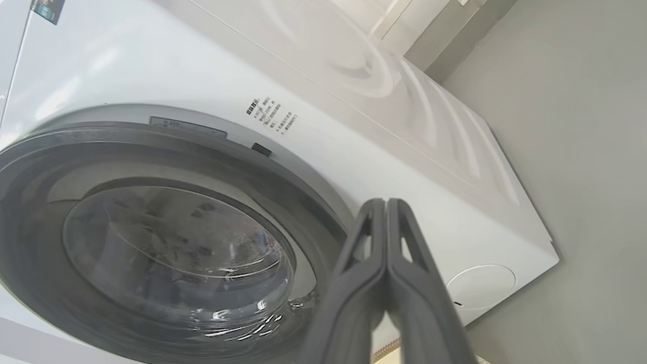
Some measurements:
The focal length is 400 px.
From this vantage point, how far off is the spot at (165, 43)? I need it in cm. 38.8 centimeters
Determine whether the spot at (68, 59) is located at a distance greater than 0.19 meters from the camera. yes
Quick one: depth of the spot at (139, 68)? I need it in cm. 40.6 centimeters
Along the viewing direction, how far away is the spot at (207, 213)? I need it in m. 0.571 meters
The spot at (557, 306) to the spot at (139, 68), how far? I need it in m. 0.607 meters
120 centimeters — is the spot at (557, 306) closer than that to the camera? yes
